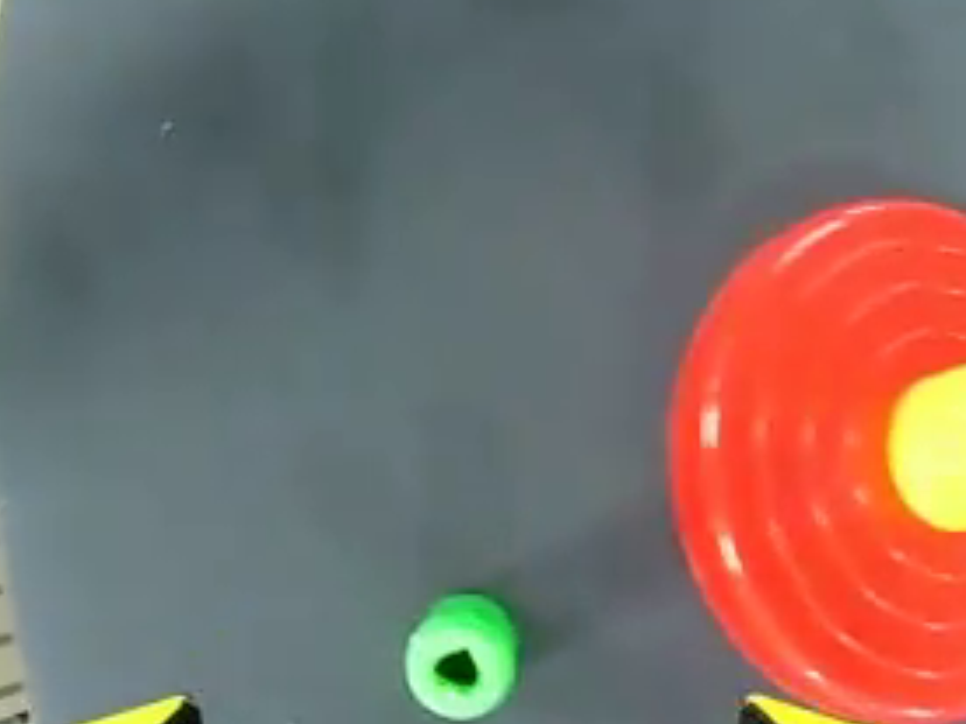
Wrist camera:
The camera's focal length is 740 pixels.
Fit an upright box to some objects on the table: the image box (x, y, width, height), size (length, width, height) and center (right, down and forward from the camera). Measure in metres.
- green ring: [406, 591, 112, 130]; [0.027, 0.023, 0.054]; [-0.003, 0.071, 0.178] m

